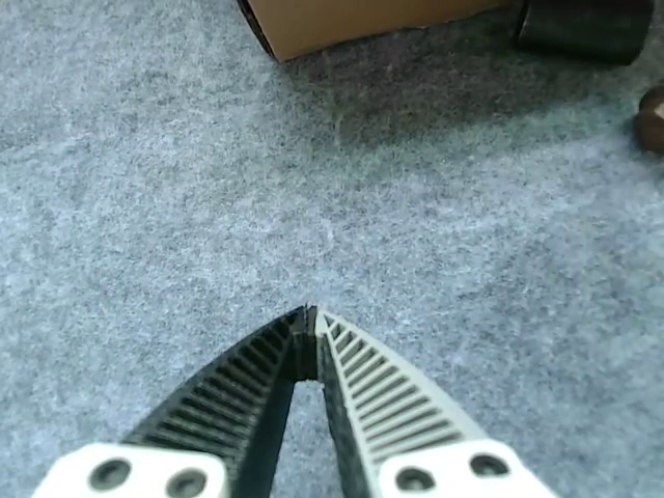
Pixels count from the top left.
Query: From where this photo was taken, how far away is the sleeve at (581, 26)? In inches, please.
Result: 5.2in or so.
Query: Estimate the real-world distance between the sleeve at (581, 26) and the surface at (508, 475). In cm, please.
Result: approx 12.3cm
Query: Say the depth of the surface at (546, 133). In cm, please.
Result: The surface at (546, 133) sits about 13.6cm away.
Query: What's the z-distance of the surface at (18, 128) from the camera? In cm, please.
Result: Looks like 15.9cm.
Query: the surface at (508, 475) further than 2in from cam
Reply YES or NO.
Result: YES
